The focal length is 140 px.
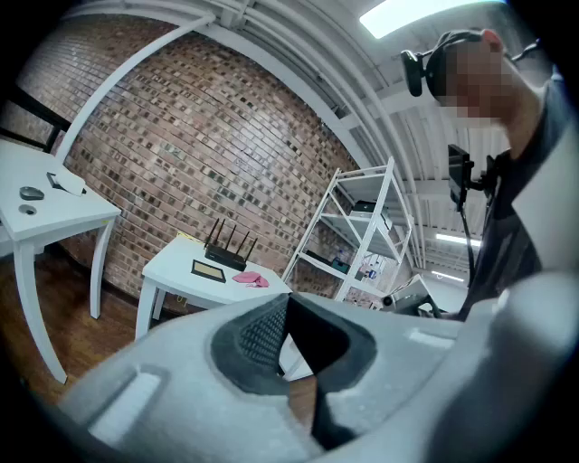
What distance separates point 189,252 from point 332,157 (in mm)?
1573

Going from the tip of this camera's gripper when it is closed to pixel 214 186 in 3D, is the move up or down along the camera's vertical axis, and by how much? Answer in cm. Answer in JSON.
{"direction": "up", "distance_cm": 35.0}

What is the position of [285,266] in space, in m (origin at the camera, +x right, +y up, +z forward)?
(-0.029, -0.373, 1.293)

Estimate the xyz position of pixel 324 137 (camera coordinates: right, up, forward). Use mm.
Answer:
(392, 994, 1309)

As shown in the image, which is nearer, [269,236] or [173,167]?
[173,167]

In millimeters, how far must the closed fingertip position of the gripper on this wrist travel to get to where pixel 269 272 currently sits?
1045

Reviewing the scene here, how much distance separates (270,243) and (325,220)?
2.010 ft

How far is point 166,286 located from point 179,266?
11.6cm

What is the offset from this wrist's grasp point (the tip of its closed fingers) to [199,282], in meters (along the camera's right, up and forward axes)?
(-0.336, -0.150, 0.324)

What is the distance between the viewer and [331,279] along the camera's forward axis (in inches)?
66.42

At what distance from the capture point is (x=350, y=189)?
1412 millimetres

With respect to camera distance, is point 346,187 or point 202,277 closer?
point 202,277

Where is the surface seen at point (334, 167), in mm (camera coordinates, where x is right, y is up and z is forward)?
(520, 684, 1437)

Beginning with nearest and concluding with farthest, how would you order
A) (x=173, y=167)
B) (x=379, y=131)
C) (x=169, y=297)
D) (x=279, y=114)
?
(x=169, y=297)
(x=173, y=167)
(x=279, y=114)
(x=379, y=131)

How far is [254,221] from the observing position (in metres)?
1.085

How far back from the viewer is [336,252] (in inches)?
64.92

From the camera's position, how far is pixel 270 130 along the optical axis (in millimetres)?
1023

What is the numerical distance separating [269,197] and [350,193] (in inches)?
37.94

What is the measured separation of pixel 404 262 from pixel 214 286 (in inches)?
172.96

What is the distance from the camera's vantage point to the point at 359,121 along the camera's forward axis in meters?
1.216

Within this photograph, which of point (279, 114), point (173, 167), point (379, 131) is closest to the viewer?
point (173, 167)

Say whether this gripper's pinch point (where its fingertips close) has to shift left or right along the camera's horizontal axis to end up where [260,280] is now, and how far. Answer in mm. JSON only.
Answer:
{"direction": "left", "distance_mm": 170}

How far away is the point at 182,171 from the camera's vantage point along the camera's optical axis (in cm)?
76.3

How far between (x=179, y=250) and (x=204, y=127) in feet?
2.893

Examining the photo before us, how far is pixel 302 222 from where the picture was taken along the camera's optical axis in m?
1.319

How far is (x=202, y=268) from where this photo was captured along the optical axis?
53.1 cm

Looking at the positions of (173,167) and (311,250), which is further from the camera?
(311,250)
